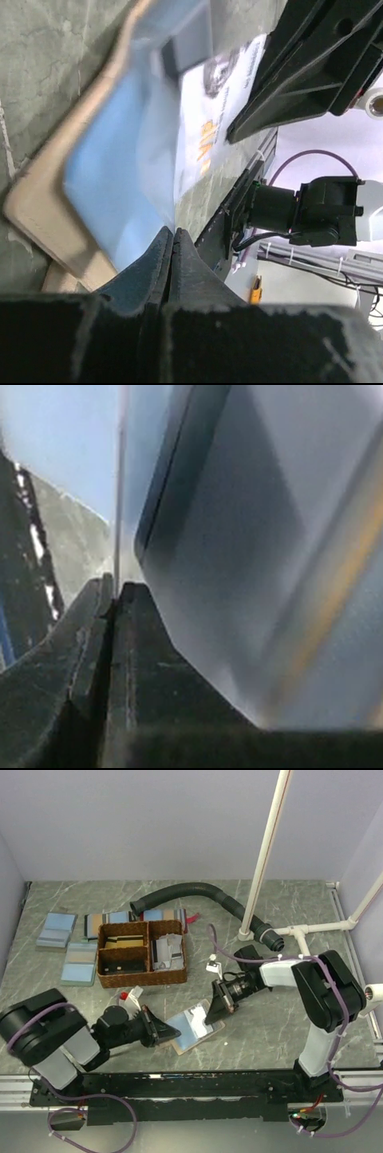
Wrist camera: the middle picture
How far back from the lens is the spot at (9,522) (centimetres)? Approximately 30.9 centimetres.
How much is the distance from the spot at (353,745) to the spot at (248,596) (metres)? ~0.125 metres
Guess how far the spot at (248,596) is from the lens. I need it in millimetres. About 159 millimetres.
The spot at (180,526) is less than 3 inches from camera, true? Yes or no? No.
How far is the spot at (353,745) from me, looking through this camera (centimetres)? I'd say 3.4 centimetres.
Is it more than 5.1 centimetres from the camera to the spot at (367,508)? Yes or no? Yes.
